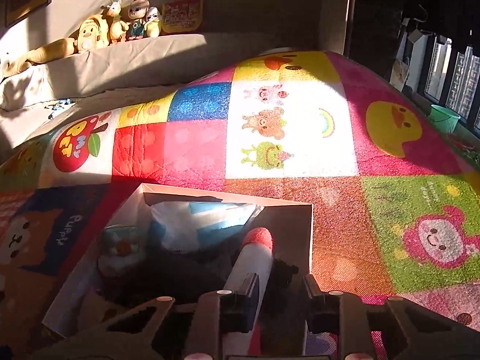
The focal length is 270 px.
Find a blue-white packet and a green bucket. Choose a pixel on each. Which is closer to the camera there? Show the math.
Blue-white packet: at (202, 221), depth ≈ 24.4 cm
Green bucket: at (444, 117), depth ≈ 218.5 cm
Comparison: 24.4 < 218.5
Closer: blue-white packet
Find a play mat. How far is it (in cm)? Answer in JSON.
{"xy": [293, 133], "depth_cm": 40.3}
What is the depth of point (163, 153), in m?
0.388
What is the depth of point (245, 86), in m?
0.426
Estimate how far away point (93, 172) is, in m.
0.384
